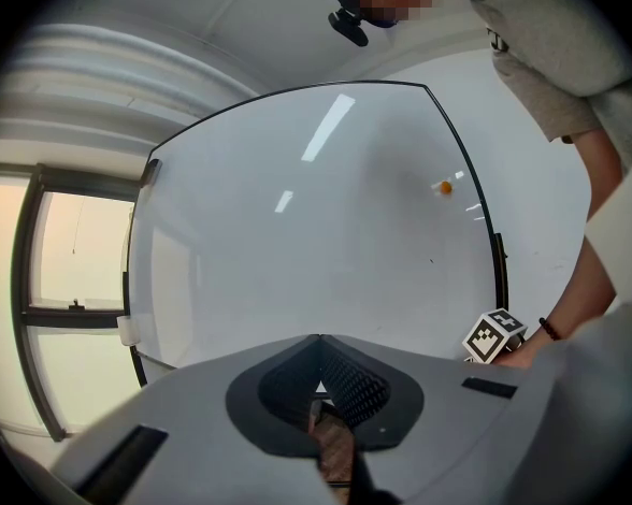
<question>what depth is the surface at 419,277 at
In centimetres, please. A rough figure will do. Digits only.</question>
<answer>30</answer>
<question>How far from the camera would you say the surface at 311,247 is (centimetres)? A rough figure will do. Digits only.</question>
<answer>34</answer>
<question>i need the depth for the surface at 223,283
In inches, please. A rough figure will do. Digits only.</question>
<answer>14</answer>
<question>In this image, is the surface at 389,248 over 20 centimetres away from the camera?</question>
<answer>yes</answer>
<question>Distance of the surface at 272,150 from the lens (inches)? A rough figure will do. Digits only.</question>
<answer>15</answer>
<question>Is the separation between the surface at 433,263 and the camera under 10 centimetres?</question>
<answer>no</answer>
